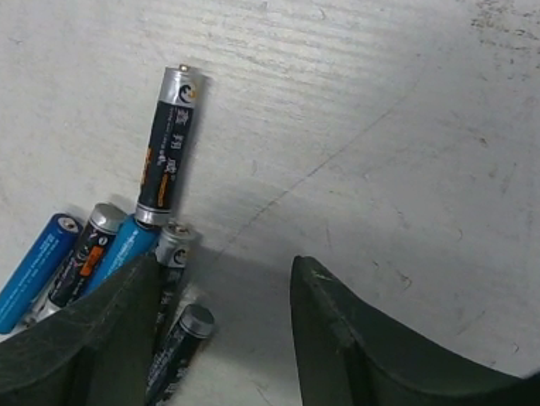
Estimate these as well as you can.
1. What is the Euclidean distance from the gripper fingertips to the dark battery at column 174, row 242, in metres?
0.015 metres
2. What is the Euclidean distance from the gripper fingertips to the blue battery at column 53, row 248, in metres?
0.050 metres
